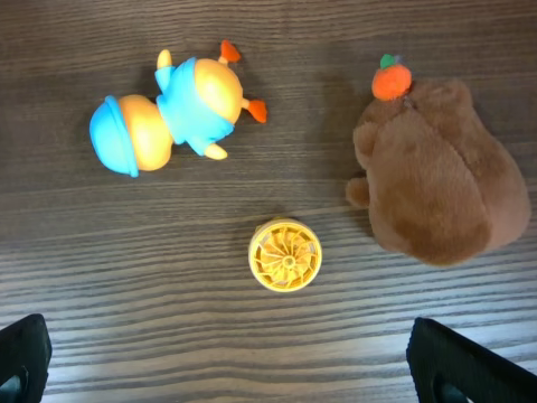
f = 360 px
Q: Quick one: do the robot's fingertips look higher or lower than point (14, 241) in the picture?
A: The robot's fingertips are lower in the picture.
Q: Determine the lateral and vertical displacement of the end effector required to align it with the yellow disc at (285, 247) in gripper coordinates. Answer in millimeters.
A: The gripper should go 36 mm right and 63 mm down.
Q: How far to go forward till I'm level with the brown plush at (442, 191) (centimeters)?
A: The brown plush at (442, 191) is 10.2 cm ahead.
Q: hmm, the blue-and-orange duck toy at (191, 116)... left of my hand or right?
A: Left for the blue-and-orange duck toy at (191, 116).
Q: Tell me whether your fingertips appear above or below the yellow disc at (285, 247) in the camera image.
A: In the camera image, the fingertips are below the yellow disc at (285, 247).
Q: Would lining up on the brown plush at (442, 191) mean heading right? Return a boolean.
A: true
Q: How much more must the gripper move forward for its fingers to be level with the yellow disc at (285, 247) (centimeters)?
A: Roughly 14.3 cm.
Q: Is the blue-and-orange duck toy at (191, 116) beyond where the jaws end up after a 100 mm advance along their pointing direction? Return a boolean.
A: true
